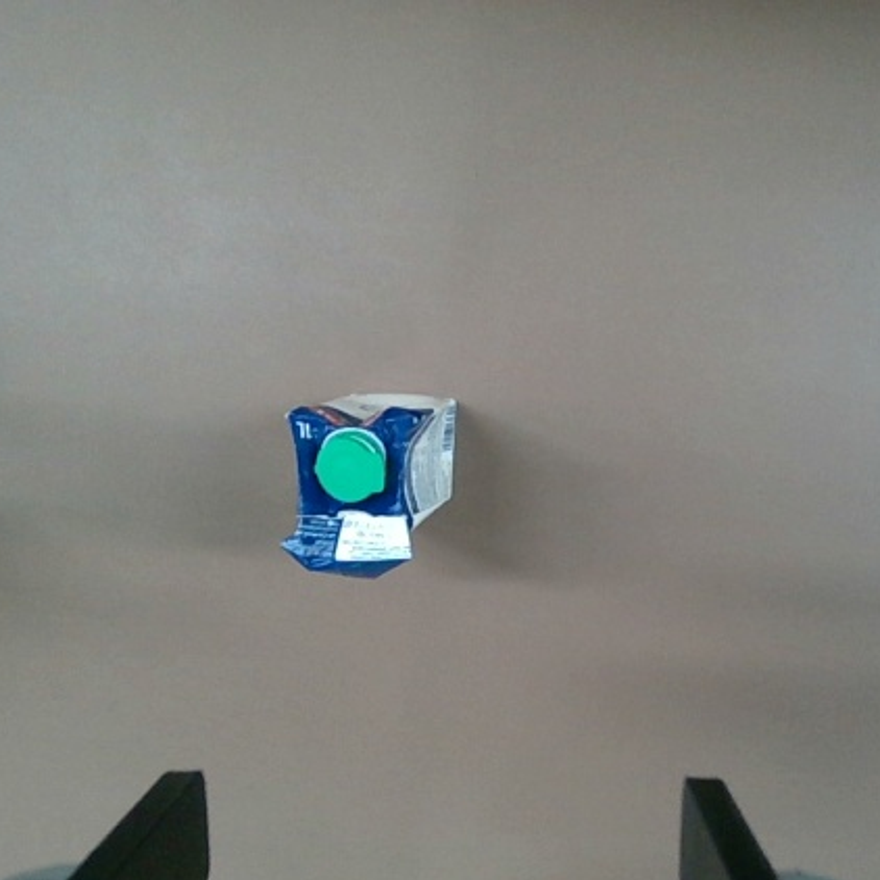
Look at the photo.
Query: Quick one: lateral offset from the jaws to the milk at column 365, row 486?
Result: About 2.0 in left, I think.
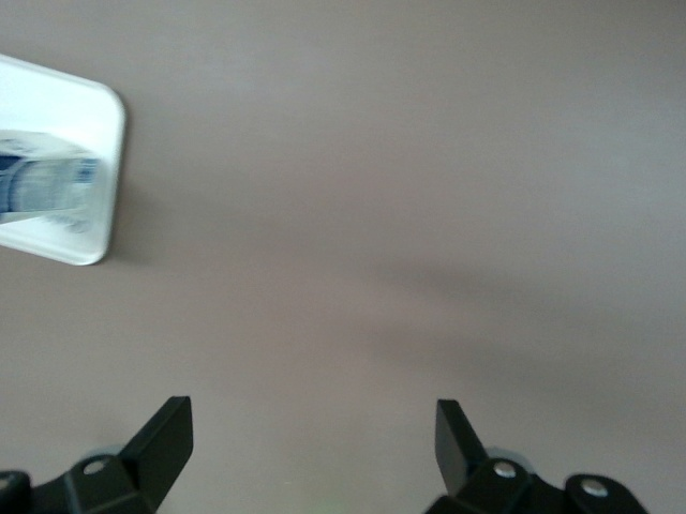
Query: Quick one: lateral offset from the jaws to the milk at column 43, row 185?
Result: About 11.9 in left, I think.
